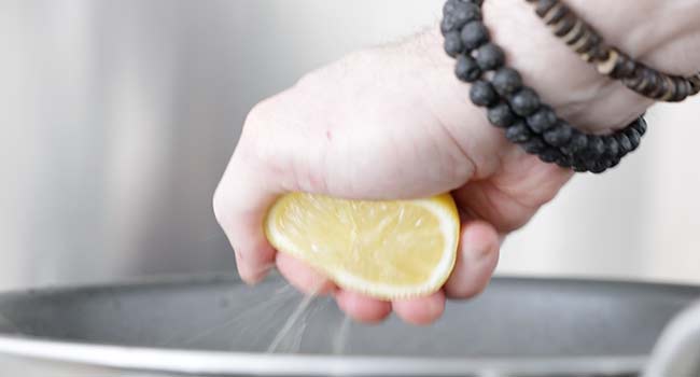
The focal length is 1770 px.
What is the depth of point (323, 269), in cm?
62.9
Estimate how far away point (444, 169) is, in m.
0.58
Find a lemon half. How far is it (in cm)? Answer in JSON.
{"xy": [371, 240], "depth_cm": 62.4}
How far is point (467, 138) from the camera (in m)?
0.57
